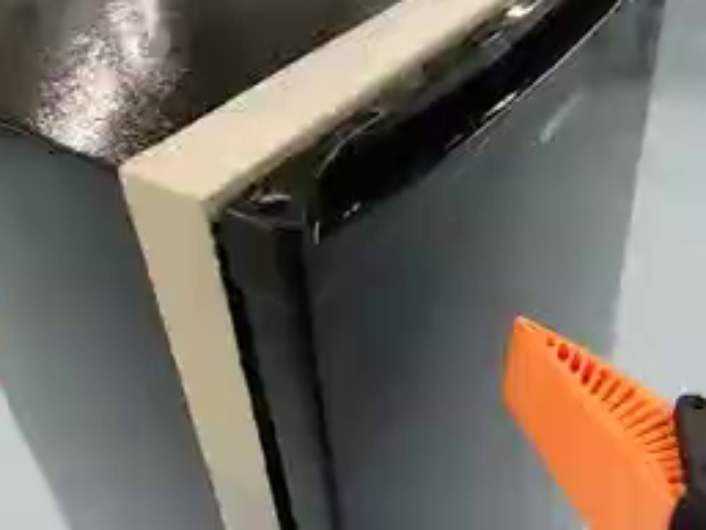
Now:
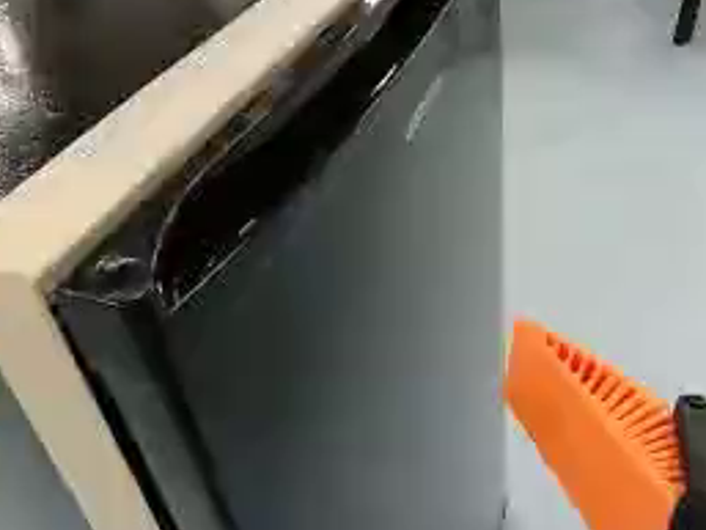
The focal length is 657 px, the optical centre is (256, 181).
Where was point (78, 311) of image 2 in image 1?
[237, 231]
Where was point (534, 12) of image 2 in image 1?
[701, 40]
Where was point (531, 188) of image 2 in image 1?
[662, 227]
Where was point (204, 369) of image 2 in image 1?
[327, 304]
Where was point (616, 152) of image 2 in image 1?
out of view
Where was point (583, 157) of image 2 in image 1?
out of view
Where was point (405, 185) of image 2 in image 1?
[529, 186]
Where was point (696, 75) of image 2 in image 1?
out of view
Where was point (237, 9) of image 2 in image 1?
out of view
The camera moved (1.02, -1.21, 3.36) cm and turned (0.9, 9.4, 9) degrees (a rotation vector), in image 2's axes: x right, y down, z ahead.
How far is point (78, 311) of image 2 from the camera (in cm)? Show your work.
Match in image 1: (237, 231)
Lens distortion: small
Without the rotation = (237, 231) rotated by (-0.9, -9.4, -9) degrees = (137, 253)
Disparity in x = 137 - 78 = 59 px
Pixels from centre = 137 - 256 = -119 px
Depth = (focal length * move right - pixels from centre * move ahead) / disparity = (657 * 1.02 - (-119) * 3.36) / 59 = (670.14 - (-399.84)) / 59 = 1069.98 / 59 = 18.1 cm
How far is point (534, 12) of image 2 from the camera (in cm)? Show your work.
Match in image 1: (701, 40)
Lens distortion: small
Without the rotation = (701, 40) rotated by (-0.9, -9.4, -9) degrees = (534, 9)
Disparity in y = 9 - 12 = -3 px, too small to triangulate
Depth ~ 239.4 cm
